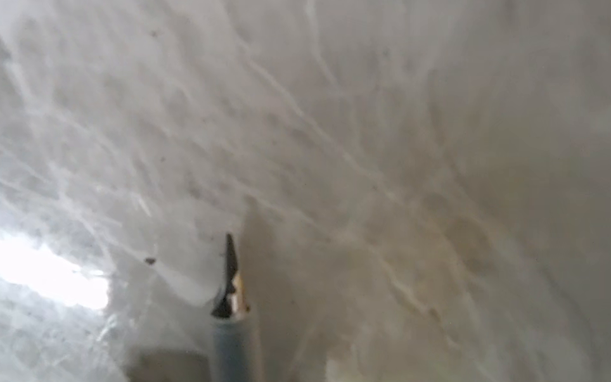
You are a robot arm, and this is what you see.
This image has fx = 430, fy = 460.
Input: Guess how far the spot at (447,204) is from the lens.
1. 0.020 m
2. 0.086 m
3. 0.010 m
4. 0.041 m
Output: 2. 0.086 m
Input: quick q: the spot at (573,15) under 0.1 m from the cam?
1. No
2. Yes
Output: 2. Yes
Input: How much is the distance from the spot at (573,15) to the spot at (447,204)?
1. 0.034 m
2. 0.063 m
3. 0.018 m
Output: 1. 0.034 m
